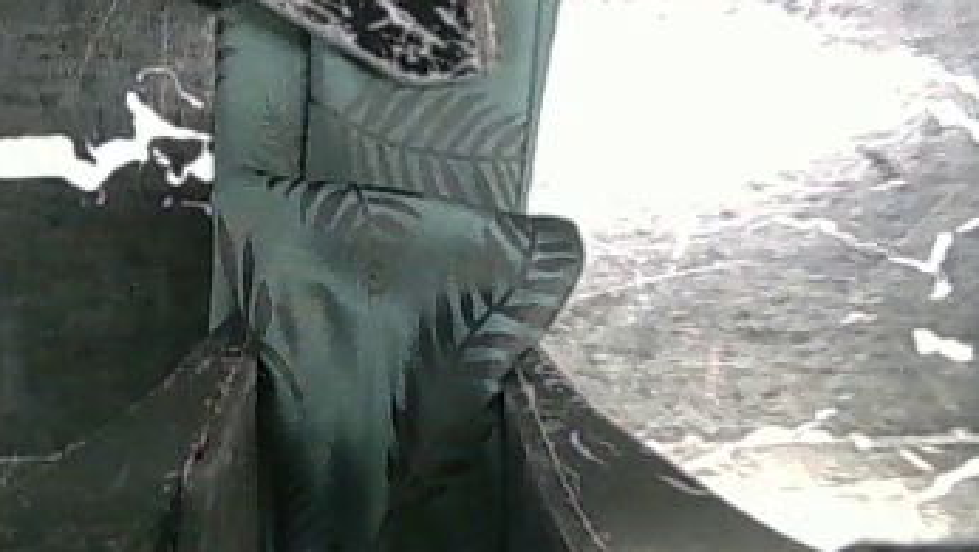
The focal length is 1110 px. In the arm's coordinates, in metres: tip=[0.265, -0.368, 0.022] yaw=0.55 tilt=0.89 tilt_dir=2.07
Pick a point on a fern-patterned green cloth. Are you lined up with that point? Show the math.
Fern-patterned green cloth: pixel (391, 278)
Going straight down, the gripper lands at: (391, 346)
Offset right in the picture ≈ -0.002 m
Offset up in the picture ≈ 0.010 m
Picture right, in the arm's axes = (cos(yaw), sin(yaw)) = (cos(0.55), sin(0.55)) = (0.853, 0.523)
Picture up, in the arm's axes = (-sin(yaw), cos(yaw)) = (-0.523, 0.853)
Move = offset right * picture right + offset up * picture up = -0.002 * (0.853, 0.523) + 0.010 * (-0.523, 0.853) = (-0.007, 0.007) m
New position = tip + move = (0.265, -0.368) + (-0.007, 0.007) = (0.258, -0.361) m
Length of the move = sqrt((-0.007)^2 + 0.007^2) = 0.010 m
Lined up (within 0.02 m)? 0.010 < 0.02, so yes
